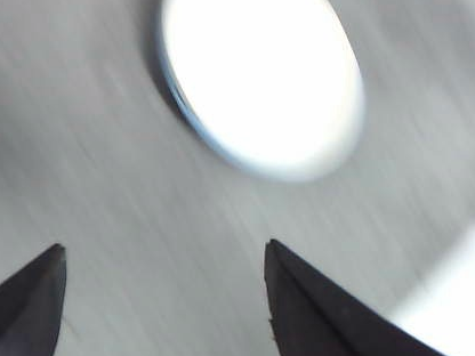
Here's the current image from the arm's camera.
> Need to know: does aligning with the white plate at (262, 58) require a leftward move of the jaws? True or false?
false
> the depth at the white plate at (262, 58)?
47.3 centimeters
